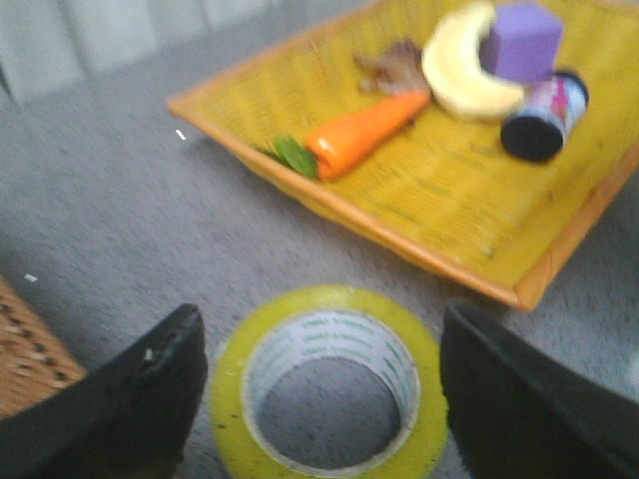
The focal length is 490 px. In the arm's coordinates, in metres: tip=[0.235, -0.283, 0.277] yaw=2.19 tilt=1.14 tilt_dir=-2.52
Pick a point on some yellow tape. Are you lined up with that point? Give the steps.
Yellow tape: pixel (360, 326)
Going straight down, the gripper lands: below the picture
Offset right in the picture ≈ 0.025 m
Offset up in the picture ≈ 0.084 m
Picture right, in the arm's axes = (cos(yaw), sin(yaw)) = (cos(2.19), sin(2.19)) = (-0.580, 0.814)
Picture up, in the arm's axes = (-sin(yaw), cos(yaw)) = (-0.814, -0.580)
Move = offset right × picture right + offset up × picture up = 0.025 × (-0.580, 0.814) + 0.084 × (-0.814, -0.580) = (-0.083, -0.028) m
New position = tip + move = (0.235, -0.283) + (-0.083, -0.028) = (0.152, -0.311) m
Distance to move = √((-0.083)² + (-0.028)²) = 0.088 m
Lined up (within 0.02 m)? 0.088 ≥ 0.02, so no
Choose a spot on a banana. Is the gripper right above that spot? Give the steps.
Banana: pixel (466, 90)
Going straight down, the gripper lands: below the picture
Offset right in the picture ≈ 0.132 m
Offset up in the picture ≈ 0.332 m
Picture right, in the arm's axes = (cos(yaw), sin(yaw)) = (cos(2.19), sin(2.19)) = (-0.580, 0.814)
Picture up, in the arm's axes = (-sin(yaw), cos(yaw)) = (-0.814, -0.580)
Move = offset right × picture right + offset up × picture up = 0.132 × (-0.580, 0.814) + 0.332 × (-0.814, -0.580) = (-0.347, -0.085) m
New position = tip + move = (0.235, -0.283) + (-0.347, -0.085) = (-0.112, -0.368) m
Distance to move = √((-0.347)² + (-0.085)²) = 0.357 m
Lined up (within 0.02 m)? 0.357 ≥ 0.02, so no
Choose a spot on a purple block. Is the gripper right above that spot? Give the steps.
Purple block: pixel (520, 49)
Going straight down, the gripper lands: below the picture
Offset right in the picture ≈ 0.186 m
Offset up in the picture ≈ 0.373 m
Picture right, in the arm's axes = (cos(yaw), sin(yaw)) = (cos(2.19), sin(2.19)) = (-0.580, 0.814)
Picture up, in the arm's axes = (-sin(yaw), cos(yaw)) = (-0.814, -0.580)
Move = offset right × picture right + offset up × picture up = 0.186 × (-0.580, 0.814) + 0.373 × (-0.814, -0.580) = (-0.412, -0.065) m
New position = tip + move = (0.235, -0.283) + (-0.412, -0.065) = (-0.177, -0.348) m
Distance to move = √((-0.412)² + (-0.065)²) = 0.417 m
Lined up (within 0.02 m)? 0.417 ≥ 0.02, so no
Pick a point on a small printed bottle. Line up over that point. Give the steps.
Small printed bottle: pixel (535, 132)
Going straight down, the gripper lands: below the picture
Offset right in the picture ≈ 0.174 m
Offset up in the picture ≈ 0.269 m
Picture right, in the arm's axes = (cos(yaw), sin(yaw)) = (cos(2.19), sin(2.19)) = (-0.580, 0.814)
Picture up, in the arm's axes = (-sin(yaw), cos(yaw)) = (-0.814, -0.580)
Move = offset right × picture right + offset up × picture up = 0.174 × (-0.580, 0.814) + 0.269 × (-0.814, -0.580) = (-0.320, -0.014) m
New position = tip + move = (0.235, -0.283) + (-0.320, -0.014) = (-0.085, -0.297) m
Distance to move = √((-0.320)² + (-0.014)²) = 0.320 m
Lined up before moving (within 0.02 m)? 0.320 ≥ 0.02, so no
